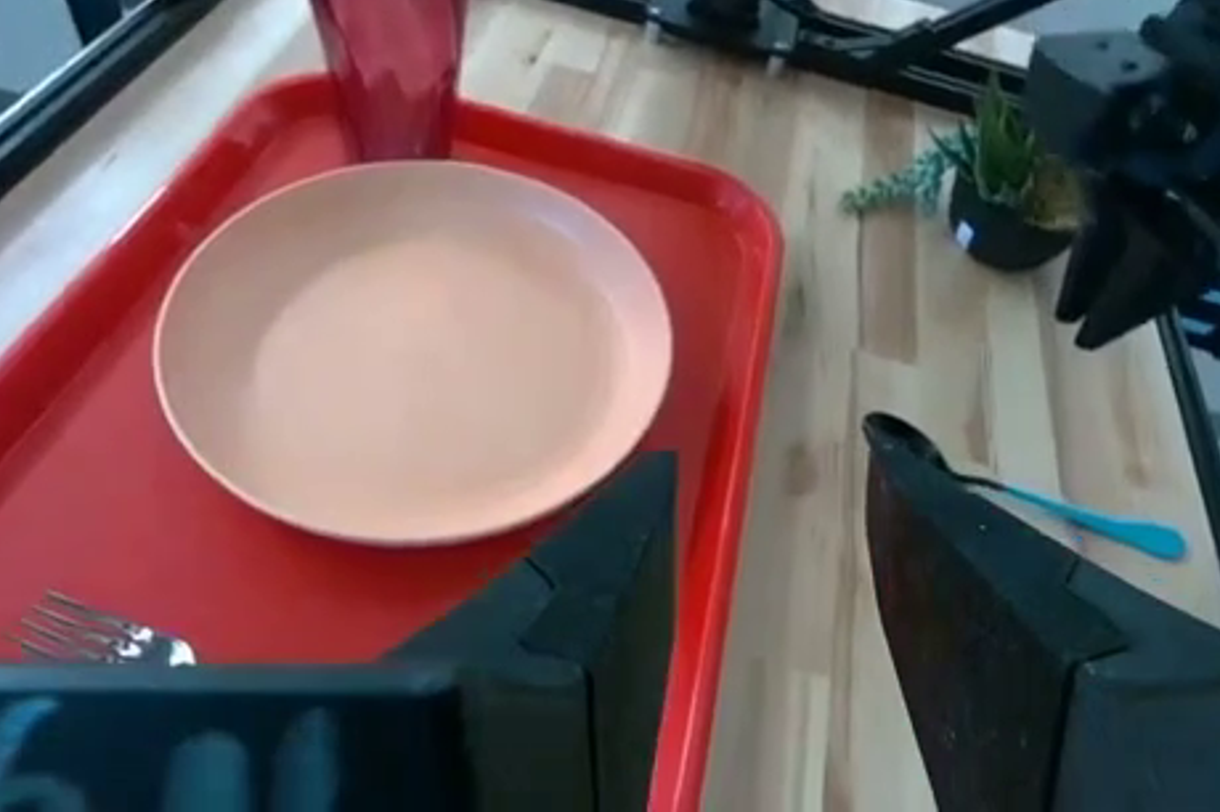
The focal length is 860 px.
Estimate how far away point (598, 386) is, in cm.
47.0
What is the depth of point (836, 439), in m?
0.49
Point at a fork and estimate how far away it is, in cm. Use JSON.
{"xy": [67, 630], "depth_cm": 34.5}
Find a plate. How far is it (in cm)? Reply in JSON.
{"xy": [415, 338], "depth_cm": 46.8}
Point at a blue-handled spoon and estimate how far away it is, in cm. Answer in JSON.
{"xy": [1144, 534], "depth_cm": 49.1}
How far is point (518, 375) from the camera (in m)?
0.47
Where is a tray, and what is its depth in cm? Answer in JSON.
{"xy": [49, 494], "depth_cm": 37.8}
